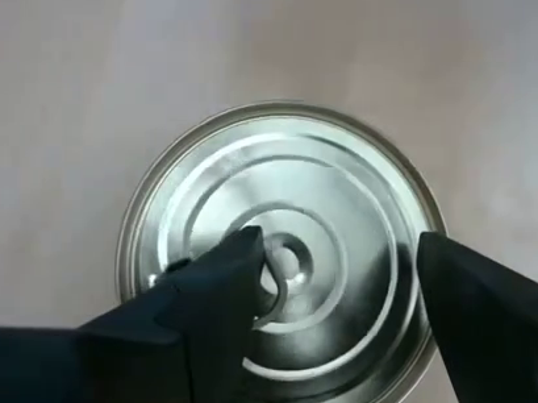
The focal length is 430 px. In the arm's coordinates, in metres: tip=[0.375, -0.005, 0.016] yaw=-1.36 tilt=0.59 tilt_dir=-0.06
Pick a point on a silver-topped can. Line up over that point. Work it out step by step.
Silver-topped can: pixel (282, 252)
Going straight down, the gripper lands at: (334, 253)
Gap right in the image ≈ -0.013 m
Gap up in the image ≈ 0.000 m
Image right, in the arm's axes = (cos(yaw), sin(yaw)) = (cos(-1.36), sin(-1.36)) = (0.209, -0.978)
Image up, in the arm's axes = (-sin(yaw), cos(yaw)) = (0.978, 0.209)
Move = gap right * image right + gap up * image up = -0.013 * (0.209, -0.978) + 0.000 * (0.978, 0.209) = (-0.003, 0.013) m
Target = tip + move = (0.375, -0.005) + (-0.003, 0.013) = (0.372, 0.008) m
Distance to move = sqrt((-0.003)^2 + 0.013^2) = 0.013 m
Lined up already (within 0.02 m)? 0.013 < 0.02, so yes
